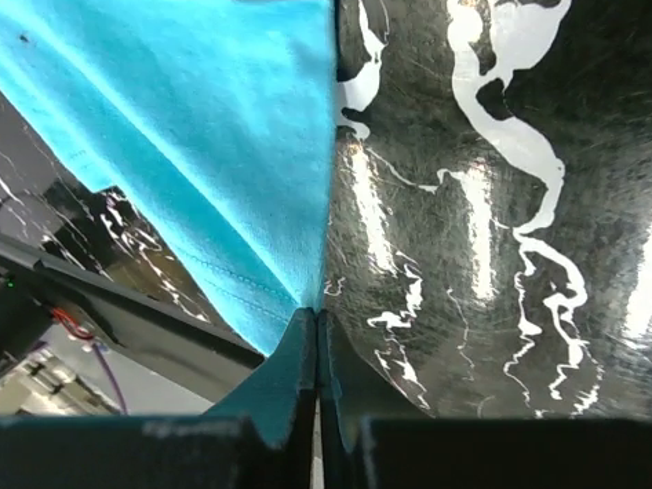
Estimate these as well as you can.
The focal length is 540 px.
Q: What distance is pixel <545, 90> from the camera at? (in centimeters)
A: 11.0 centimeters.
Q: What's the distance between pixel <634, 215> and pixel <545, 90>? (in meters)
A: 0.037 meters.
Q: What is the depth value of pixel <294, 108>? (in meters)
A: 0.149 meters.
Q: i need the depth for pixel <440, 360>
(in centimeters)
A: 21.7 centimeters.
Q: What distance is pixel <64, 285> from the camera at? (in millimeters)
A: 452 millimeters.
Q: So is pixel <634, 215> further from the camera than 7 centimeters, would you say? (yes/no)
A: Yes.
